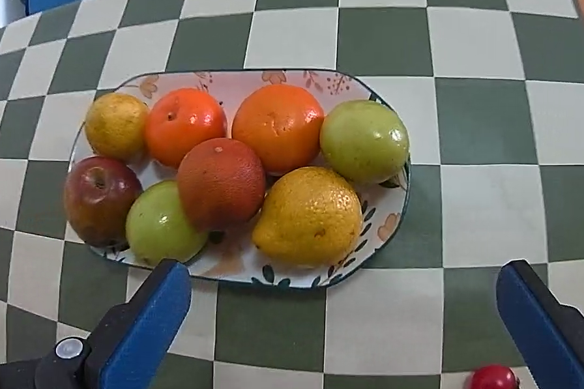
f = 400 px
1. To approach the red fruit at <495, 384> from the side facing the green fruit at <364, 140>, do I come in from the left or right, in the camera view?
left
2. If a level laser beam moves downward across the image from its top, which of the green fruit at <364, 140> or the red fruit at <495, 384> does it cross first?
the green fruit
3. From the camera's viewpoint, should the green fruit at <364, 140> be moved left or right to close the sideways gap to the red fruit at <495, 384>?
right
